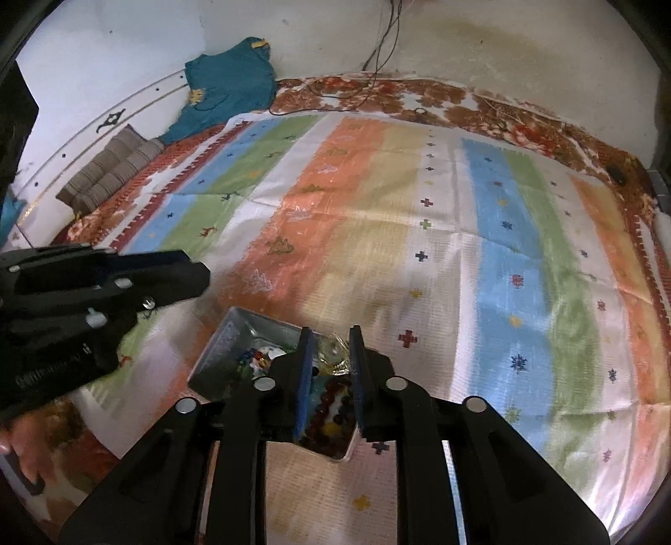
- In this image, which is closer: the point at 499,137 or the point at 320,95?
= point at 499,137
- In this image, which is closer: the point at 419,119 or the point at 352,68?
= point at 419,119
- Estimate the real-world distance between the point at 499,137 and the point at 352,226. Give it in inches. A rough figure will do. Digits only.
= 23
